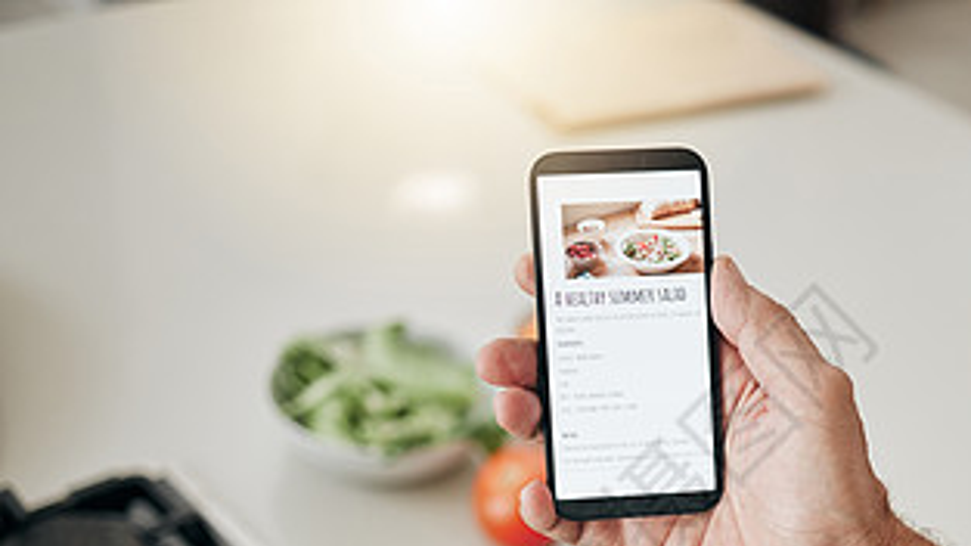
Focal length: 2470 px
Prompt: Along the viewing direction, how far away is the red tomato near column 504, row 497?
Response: 5 feet

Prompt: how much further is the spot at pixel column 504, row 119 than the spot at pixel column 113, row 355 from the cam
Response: 1 foot

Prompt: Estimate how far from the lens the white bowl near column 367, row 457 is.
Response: 5 feet

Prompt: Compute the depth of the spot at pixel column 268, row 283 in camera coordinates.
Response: 6 feet

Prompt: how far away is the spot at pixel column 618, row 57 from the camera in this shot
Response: 7 feet

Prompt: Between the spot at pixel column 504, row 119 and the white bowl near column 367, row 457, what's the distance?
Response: 2 feet

